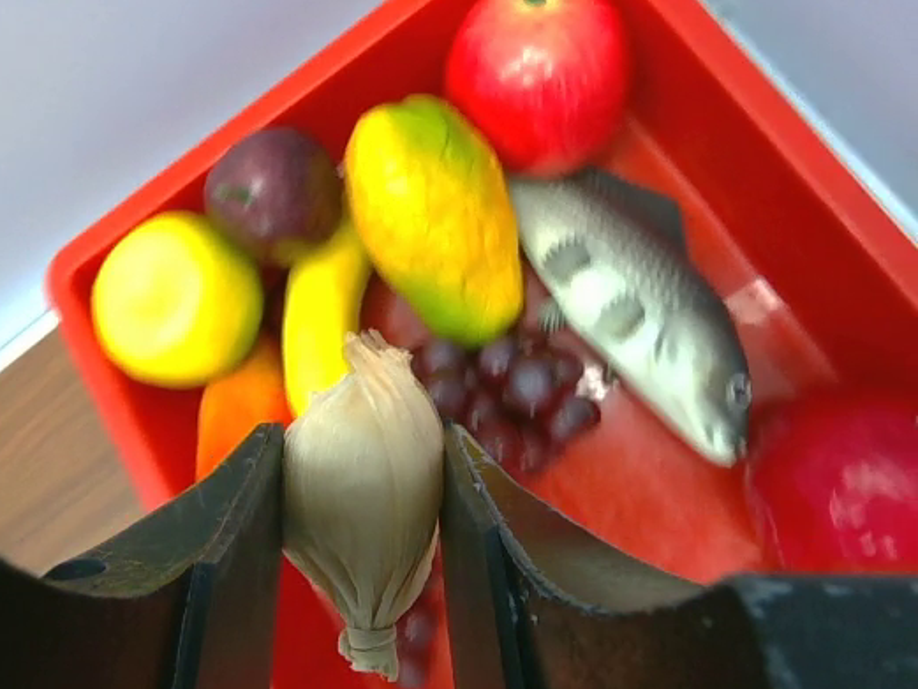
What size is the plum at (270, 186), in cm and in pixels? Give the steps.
Actual span ≈ 5.2 cm
Endpoints: (231, 147), (324, 241)
Span in pixels = √((324 − 231)² + (241 − 147)²) = 132 px
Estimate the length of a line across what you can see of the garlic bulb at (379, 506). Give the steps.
Actual span ≈ 2.8 cm
Endpoints: (284, 506), (439, 506)
Span in pixels = 439 − 284 = 155 px
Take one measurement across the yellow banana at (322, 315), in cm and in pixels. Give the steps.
Actual span ≈ 3.3 cm
Endpoints: (285, 308), (357, 323)
Span in pixels = √((357 − 285)² + (323 − 308)²) = 74 px
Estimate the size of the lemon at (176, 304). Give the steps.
Actual span ≈ 7.3 cm
Endpoints: (116, 244), (235, 364)
Span in pixels = √((235 − 116)² + (364 − 244)²) = 169 px
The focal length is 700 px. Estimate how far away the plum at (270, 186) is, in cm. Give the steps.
Distance from the camera = focal length × actual span / span in pixels = 700 × 5.2 / 132 = 27.6 cm
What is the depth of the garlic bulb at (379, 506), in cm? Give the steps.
Distance from the camera = focal length × actual span / span in pixels = 700 × 2.8 / 155 = 12.6 cm
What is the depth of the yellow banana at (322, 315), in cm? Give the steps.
Distance from the camera = focal length × actual span / span in pixels = 700 × 3.3 / 74 = 31.2 cm
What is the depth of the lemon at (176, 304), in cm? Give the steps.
Distance from the camera = focal length × actual span / span in pixels = 700 × 7.3 / 169 = 30.2 cm
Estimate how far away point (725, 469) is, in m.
0.301
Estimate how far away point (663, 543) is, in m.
0.305
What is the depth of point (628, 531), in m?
0.309
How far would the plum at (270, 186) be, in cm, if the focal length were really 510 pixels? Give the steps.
Distance from the camera = focal length × actual span / span in pixels = 510 × 5.2 / 132 = 20.1 cm
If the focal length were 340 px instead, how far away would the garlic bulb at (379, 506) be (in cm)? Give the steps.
Distance from the camera = focal length × actual span / span in pixels = 340 × 2.8 / 155 = 6.1 cm
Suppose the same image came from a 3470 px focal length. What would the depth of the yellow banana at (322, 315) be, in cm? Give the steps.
Distance from the camera = focal length × actual span / span in pixels = 3470 × 3.3 / 74 = 154.7 cm
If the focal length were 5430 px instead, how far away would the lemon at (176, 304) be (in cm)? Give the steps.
Distance from the camera = focal length × actual span / span in pixels = 5430 × 7.3 / 169 = 234.6 cm
